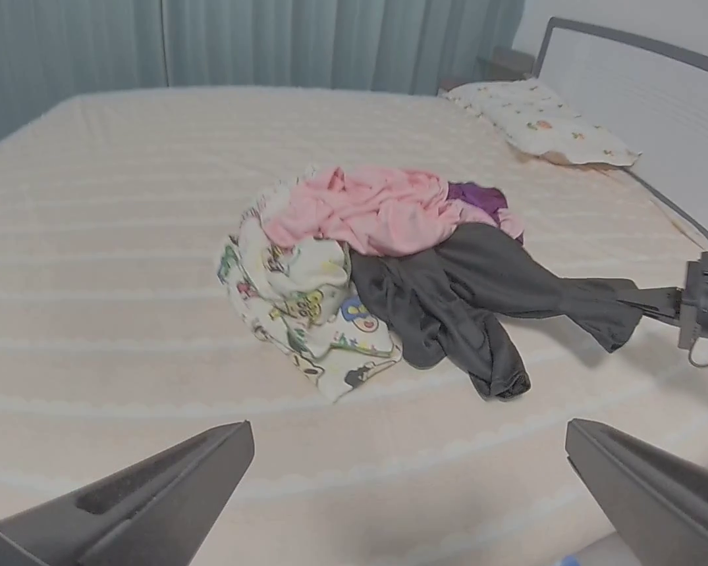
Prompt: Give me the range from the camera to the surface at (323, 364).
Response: 0.337 meters.

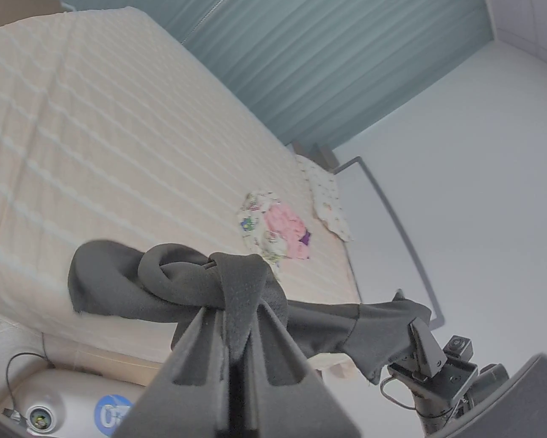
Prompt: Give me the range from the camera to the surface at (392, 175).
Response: 1.661 meters.

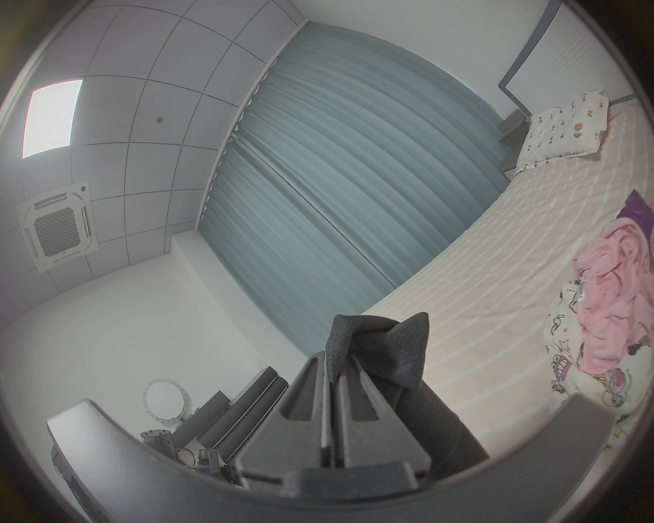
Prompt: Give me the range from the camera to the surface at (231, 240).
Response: 2.220 meters.

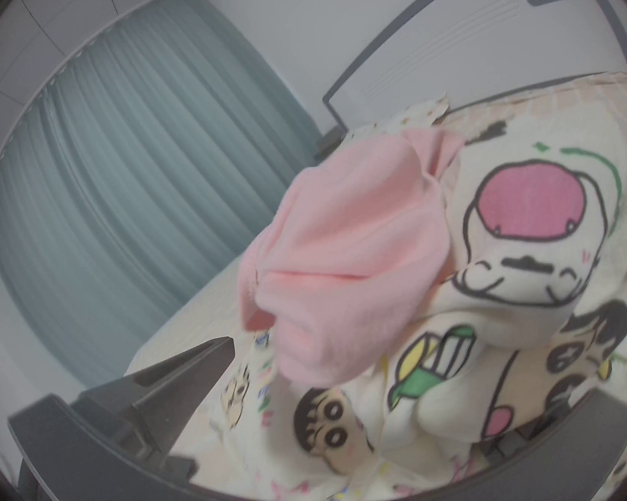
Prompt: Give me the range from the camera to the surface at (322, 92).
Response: 1.043 meters.

